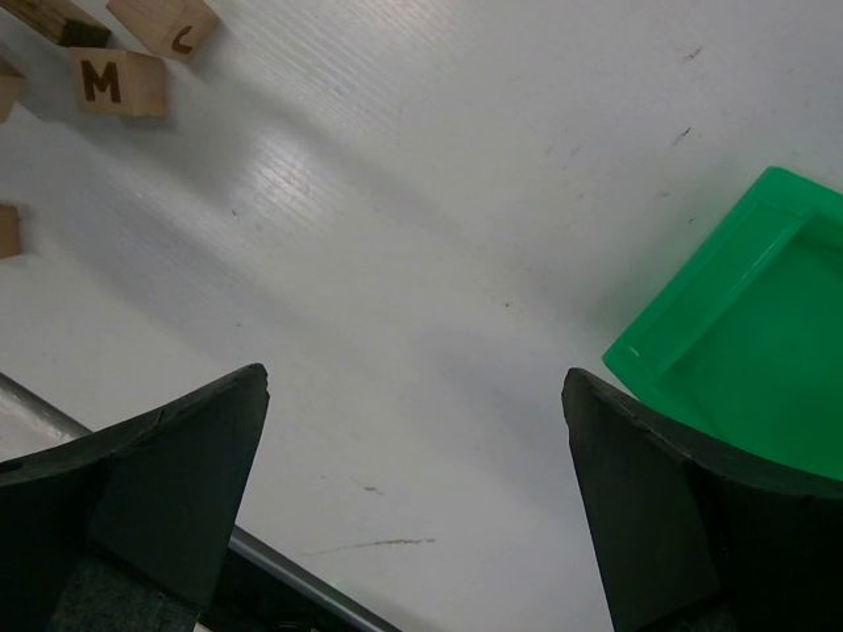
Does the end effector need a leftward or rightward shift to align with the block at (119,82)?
Left, I think.
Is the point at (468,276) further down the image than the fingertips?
No.
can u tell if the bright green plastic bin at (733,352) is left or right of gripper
I'd say right.
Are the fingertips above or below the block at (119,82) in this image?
The fingertips appear below the block at (119,82) in the image.
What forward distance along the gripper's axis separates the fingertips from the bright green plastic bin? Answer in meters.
0.087 metres in the pointing direction.
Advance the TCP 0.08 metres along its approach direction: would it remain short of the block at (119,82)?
yes
